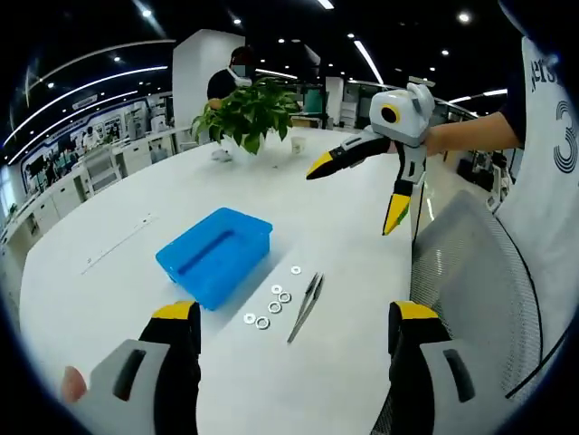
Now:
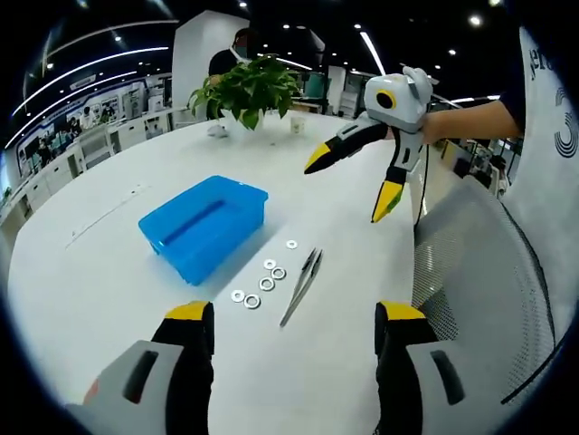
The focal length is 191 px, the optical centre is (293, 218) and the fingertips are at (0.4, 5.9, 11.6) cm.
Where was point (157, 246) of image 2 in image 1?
[174, 277]
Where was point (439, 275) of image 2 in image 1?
[435, 288]
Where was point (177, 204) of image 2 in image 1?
[190, 237]
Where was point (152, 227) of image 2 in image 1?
[168, 258]
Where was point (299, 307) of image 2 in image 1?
[303, 326]
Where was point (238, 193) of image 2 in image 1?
[244, 225]
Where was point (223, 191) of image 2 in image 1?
[231, 223]
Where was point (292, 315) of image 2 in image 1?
[298, 333]
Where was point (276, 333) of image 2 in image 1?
[285, 349]
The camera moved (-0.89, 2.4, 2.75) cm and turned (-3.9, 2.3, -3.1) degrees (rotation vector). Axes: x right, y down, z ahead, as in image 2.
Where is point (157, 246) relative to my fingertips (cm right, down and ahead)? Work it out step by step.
Same point in image 1: (174, 277)
Lens distortion: too large to triangulate
Depth ≈ 17.5 cm
Right of the camera ≈ -15.3 cm
Down from the camera ≈ 3.2 cm
Offset = (right, down, depth) − fingertips = (-15.3, 3.2, 17.5) − (0.4, 5.9, 11.6) = (-15.7, -2.7, 5.9) cm
Between the fingers? no
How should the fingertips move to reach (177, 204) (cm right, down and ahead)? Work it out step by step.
Same point in image 1: (190, 237)
Lens distortion: too large to triangulate
Depth ≈ 25.7 cm
Right of the camera ≈ -17.8 cm
Down from the camera ≈ -2.1 cm
Offset = (right, down, depth) − fingertips = (-17.8, -2.1, 25.7) − (0.4, 5.9, 11.6) = (-18.2, -8.0, 14.1) cm
Between the fingers? no
